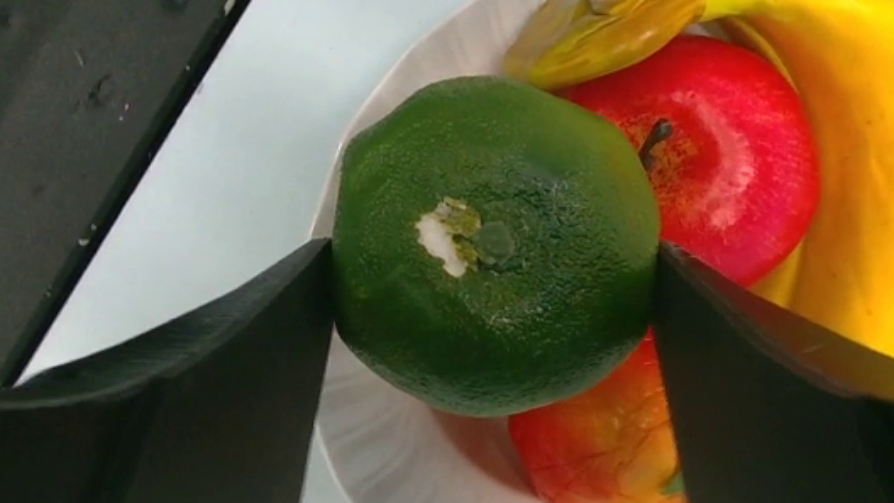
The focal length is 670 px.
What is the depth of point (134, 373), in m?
0.077
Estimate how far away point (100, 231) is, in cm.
18.6
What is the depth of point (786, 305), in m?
0.200
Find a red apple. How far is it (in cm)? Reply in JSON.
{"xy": [735, 171], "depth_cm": 16.8}
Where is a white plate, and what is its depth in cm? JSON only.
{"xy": [434, 480], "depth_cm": 19.0}
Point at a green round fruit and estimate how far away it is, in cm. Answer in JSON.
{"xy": [495, 243], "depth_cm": 11.9}
